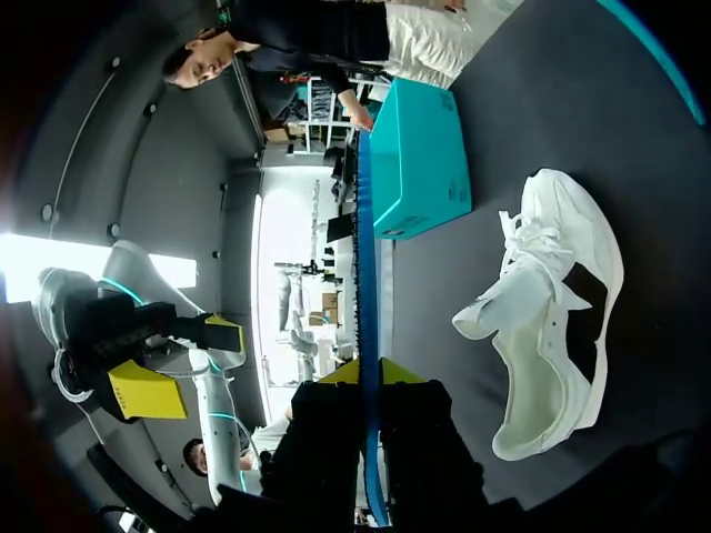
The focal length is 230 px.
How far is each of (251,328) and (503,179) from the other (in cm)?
496.7

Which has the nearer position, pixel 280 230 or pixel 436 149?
pixel 436 149

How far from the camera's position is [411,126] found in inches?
14.09

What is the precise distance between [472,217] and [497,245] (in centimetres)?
8.6

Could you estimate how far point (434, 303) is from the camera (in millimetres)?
537

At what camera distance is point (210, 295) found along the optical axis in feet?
12.317

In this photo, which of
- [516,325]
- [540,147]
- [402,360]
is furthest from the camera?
[402,360]

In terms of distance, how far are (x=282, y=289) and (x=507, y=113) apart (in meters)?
1.637

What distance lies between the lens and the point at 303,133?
3886 millimetres

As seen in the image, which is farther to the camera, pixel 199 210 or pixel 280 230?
pixel 280 230

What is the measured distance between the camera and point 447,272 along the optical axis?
0.484 m

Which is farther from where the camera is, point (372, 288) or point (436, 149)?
point (436, 149)

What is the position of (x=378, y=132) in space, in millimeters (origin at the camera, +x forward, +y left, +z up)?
(582, -15, 403)

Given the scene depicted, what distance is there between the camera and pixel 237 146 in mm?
3643

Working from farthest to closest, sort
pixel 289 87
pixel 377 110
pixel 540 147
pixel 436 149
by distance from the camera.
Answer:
pixel 377 110
pixel 289 87
pixel 436 149
pixel 540 147

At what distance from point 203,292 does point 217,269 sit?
671 mm

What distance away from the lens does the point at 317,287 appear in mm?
4159

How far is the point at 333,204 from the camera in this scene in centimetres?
450.4

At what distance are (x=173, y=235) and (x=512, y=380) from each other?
3.976 meters

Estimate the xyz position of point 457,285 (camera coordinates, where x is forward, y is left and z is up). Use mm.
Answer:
(445, -168, -25)

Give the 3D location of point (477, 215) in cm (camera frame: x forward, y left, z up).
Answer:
(37.4, -18.4, 10.1)

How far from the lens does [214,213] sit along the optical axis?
12.381ft

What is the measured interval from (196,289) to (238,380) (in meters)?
2.258
